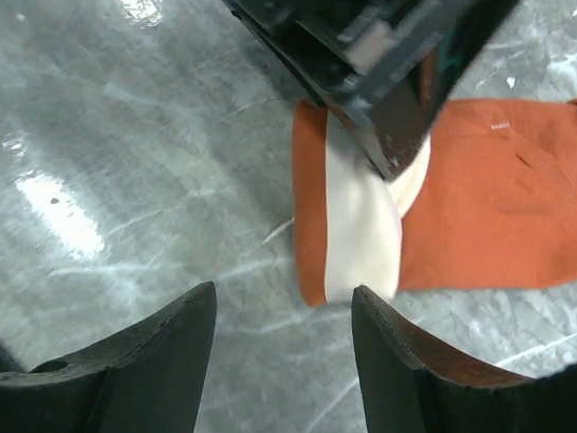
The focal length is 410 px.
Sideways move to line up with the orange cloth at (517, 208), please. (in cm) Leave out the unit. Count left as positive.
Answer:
-11.3
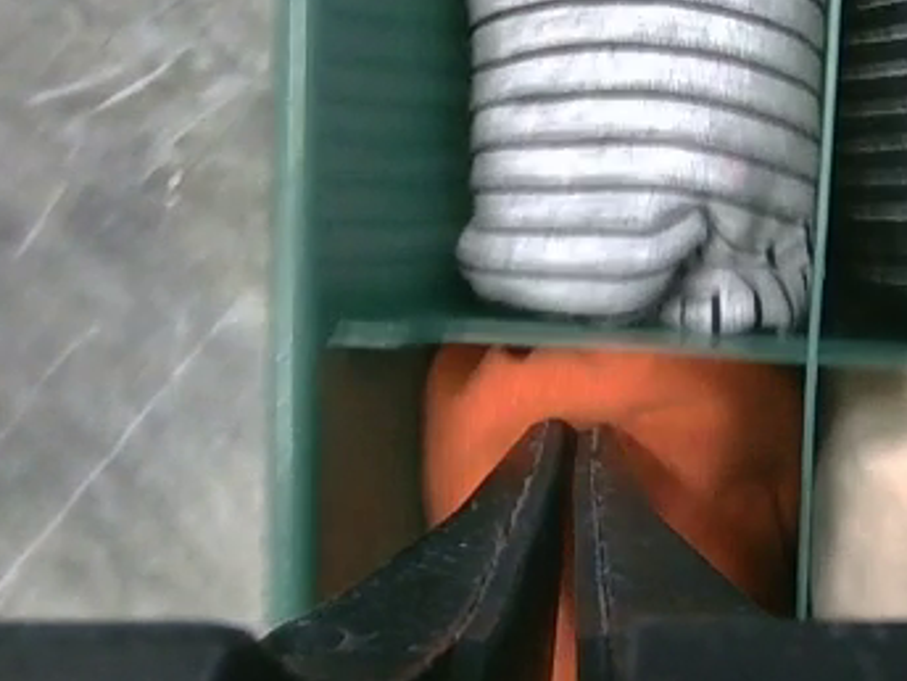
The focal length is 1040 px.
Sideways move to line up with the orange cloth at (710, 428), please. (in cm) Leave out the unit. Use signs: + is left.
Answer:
-1.9
